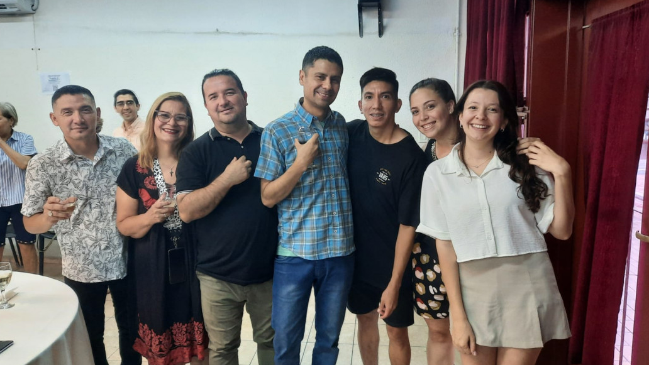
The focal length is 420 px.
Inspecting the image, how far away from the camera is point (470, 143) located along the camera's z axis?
1.40 metres

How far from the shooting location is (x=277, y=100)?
302 centimetres

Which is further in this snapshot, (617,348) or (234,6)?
(234,6)

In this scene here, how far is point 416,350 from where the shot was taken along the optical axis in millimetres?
2412

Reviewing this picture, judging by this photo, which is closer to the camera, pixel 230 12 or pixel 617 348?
pixel 617 348

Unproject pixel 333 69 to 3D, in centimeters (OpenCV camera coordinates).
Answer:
(3, -44, 161)

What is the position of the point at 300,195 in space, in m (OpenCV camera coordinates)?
(-0.10, 0.05, 1.65)

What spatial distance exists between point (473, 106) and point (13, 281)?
1855 millimetres

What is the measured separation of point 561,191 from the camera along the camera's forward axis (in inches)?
50.5

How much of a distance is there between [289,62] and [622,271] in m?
2.30

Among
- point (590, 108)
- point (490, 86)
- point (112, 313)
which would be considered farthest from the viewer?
point (112, 313)

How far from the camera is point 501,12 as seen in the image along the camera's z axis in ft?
6.61

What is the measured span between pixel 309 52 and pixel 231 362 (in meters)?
1.33

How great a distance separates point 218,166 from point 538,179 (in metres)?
1.16

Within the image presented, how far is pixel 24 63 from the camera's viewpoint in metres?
3.12

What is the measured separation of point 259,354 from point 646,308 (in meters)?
1.47

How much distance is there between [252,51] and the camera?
119 inches

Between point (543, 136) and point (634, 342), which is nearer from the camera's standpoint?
point (634, 342)

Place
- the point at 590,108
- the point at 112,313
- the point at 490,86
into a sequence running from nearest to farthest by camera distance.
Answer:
the point at 490,86, the point at 590,108, the point at 112,313

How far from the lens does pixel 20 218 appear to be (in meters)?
3.09

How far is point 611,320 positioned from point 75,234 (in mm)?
2192

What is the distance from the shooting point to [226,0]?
3.00 m

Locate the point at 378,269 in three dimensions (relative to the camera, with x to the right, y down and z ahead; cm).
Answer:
(23, 37, 177)
